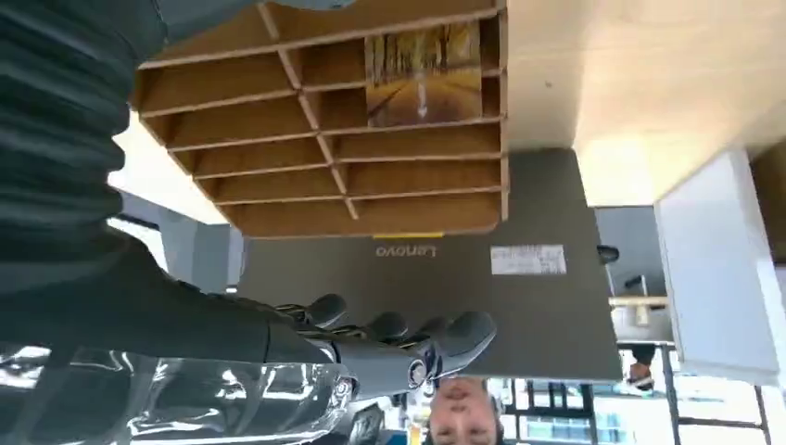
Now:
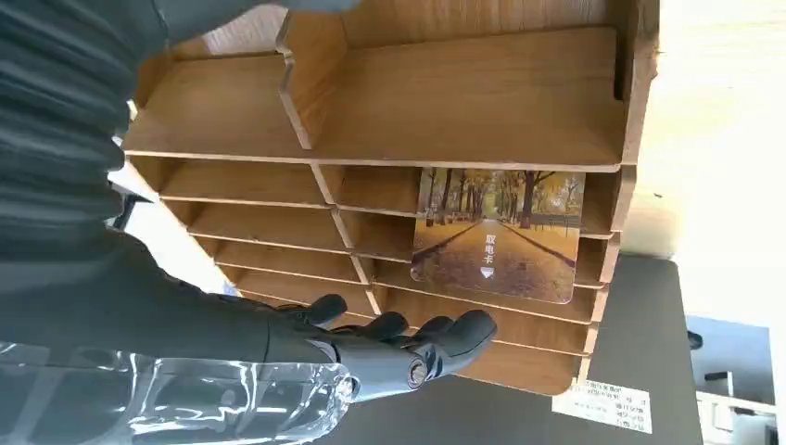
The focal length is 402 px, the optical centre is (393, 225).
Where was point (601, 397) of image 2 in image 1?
[528, 255]
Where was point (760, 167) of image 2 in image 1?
[616, 49]
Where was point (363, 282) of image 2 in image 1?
[329, 161]
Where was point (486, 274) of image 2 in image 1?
[422, 113]
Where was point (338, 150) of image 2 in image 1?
[301, 34]
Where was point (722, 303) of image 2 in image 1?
[616, 186]
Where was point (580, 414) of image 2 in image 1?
[514, 271]
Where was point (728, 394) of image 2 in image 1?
[644, 295]
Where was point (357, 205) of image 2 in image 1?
[319, 84]
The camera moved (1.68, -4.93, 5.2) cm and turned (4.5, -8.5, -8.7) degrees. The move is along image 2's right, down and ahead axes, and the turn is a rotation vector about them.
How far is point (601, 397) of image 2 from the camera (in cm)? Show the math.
In image 1: (528, 255)
Lens distortion: small
Without the rotation = (528, 255) rotated by (-4.5, 8.5, 8.7) degrees = (591, 316)
Disparity in y = 316 - 397 = -81 px
Pixels from centre = 316 - 225 = 91 px
Depth = (focal length · move down - pixels from centre · move ahead) / disparity = (402 · (-4.93) - 91 · 5.2) / (-81) = (-1981.86 - 473.2) / (-81) = -2455.06 / (-81) = 30.3 cm
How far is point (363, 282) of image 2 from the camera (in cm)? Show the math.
In image 1: (329, 161)
Lens distortion: small
Without the rotation = (329, 161) rotated by (-4.5, 8.5, 8.7) degrees = (397, 189)
Disparity in y = 189 - 282 = -93 px
Pixels from centre = 189 - 225 = -36 px
Depth = (focal length · move down - pixels from centre · move ahead) / disparity = (402 · (-4.93) - (-36) · 5.2) / (-93) = (-1981.86 - (-187.2)) / (-93) = -1794.66 / (-93) = 19.3 cm
